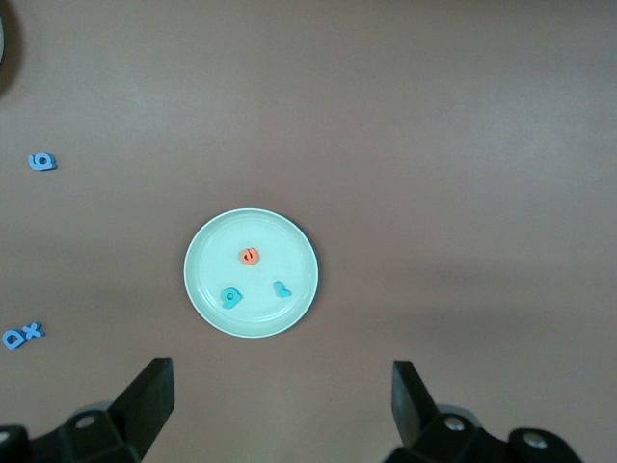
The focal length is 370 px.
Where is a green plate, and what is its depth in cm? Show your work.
Location: (252, 275)
Edge pixels: (184, 272), (317, 272)
Size in pixels = 317 - 184 = 133 px
Physical size ≈ 19.7 cm
Distance = focal length · physical size / size in pixels = 370 · 19.7 / 133 = 54.8 cm
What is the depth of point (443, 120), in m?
0.539
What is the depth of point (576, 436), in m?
0.620
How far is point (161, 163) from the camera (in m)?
0.550
